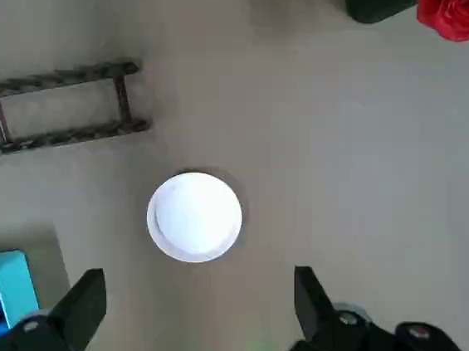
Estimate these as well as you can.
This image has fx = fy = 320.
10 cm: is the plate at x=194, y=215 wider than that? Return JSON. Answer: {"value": true}
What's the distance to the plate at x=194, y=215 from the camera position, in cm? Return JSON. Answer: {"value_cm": 64.5}
